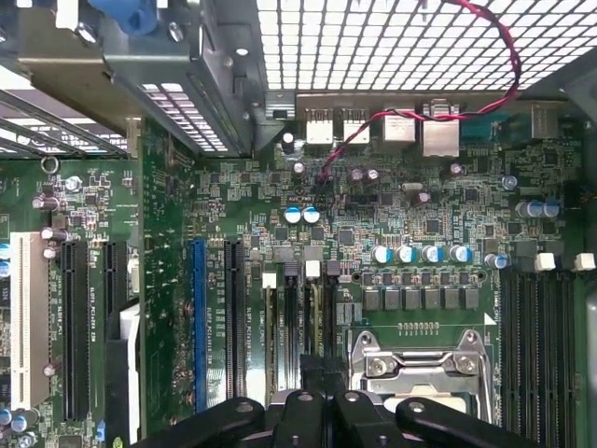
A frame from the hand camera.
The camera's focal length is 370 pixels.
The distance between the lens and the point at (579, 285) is 195 millimeters.
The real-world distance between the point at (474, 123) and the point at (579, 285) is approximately 104 millimeters.
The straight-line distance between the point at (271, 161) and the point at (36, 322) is 141 millimeters.
